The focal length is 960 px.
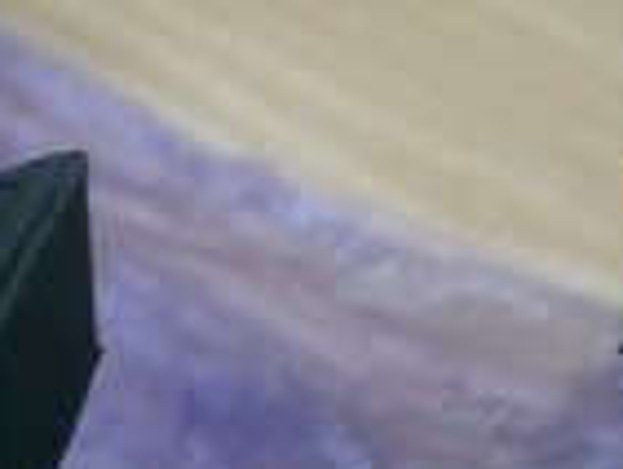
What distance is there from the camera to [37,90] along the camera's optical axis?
7.68 inches

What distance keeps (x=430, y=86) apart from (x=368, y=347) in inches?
2.59

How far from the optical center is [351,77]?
0.681ft

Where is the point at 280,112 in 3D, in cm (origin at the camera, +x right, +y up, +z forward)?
(-0.7, 2.6, 20.0)

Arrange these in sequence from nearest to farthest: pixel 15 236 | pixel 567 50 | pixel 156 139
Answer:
1. pixel 15 236
2. pixel 156 139
3. pixel 567 50

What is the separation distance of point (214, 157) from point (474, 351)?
0.205 ft

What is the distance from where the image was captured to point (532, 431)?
16.5 centimetres

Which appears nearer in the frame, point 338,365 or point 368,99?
point 338,365

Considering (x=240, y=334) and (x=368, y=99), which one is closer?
(x=240, y=334)

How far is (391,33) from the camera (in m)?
0.216

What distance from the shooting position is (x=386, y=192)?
0.191 meters

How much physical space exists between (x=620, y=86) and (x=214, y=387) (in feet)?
0.377

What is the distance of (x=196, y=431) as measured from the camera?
6.28 inches

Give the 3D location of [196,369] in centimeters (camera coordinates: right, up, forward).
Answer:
(-2.0, -2.3, 16.5)

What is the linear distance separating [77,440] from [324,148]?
76mm

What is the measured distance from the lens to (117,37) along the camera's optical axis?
0.206m

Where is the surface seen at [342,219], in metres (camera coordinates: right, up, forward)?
(0.006, 0.003, 0.186)

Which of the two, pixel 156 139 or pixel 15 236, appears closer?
pixel 15 236

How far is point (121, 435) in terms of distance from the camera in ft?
0.516

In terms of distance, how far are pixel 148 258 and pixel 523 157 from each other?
8.0 centimetres

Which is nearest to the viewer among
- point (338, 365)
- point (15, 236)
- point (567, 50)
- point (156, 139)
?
point (15, 236)

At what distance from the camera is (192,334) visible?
16.9 centimetres

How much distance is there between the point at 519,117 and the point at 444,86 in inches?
0.68
